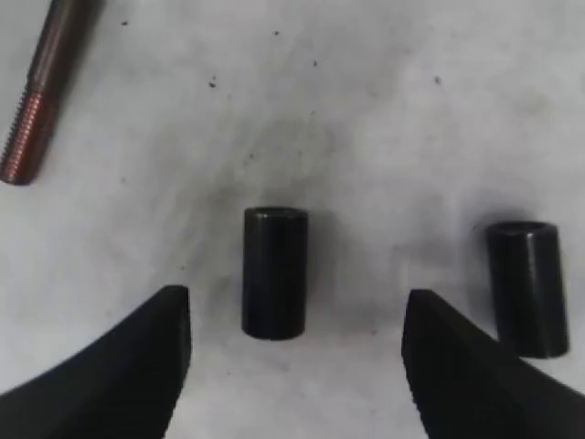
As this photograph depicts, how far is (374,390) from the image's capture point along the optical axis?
0.137 meters

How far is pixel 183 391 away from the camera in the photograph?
136 mm

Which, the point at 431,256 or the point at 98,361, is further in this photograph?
the point at 431,256

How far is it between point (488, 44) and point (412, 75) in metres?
0.023

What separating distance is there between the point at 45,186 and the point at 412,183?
10.6 centimetres

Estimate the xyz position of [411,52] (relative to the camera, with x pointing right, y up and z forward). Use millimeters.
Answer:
(34, 42, 130)

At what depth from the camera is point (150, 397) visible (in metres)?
0.090

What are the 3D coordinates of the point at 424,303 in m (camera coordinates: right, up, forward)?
(0.030, -0.024, 0.105)

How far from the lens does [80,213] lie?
0.432ft

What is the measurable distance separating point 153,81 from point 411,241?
0.088 metres

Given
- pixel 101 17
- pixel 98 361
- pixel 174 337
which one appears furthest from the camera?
pixel 101 17

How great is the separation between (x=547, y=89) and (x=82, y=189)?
0.137 meters

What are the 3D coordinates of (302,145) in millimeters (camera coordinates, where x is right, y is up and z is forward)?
(3, 16, 131)

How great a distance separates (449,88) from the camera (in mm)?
130

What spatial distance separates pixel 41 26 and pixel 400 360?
0.142 metres

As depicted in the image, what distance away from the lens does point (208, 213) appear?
132 mm

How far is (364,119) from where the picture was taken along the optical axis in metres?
0.131

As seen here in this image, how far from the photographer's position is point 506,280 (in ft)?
0.400

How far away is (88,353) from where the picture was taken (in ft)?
0.272

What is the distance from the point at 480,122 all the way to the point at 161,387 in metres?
0.108

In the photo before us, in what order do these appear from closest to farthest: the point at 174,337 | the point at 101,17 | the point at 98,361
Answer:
the point at 98,361, the point at 174,337, the point at 101,17

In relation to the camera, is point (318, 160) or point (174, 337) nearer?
point (174, 337)
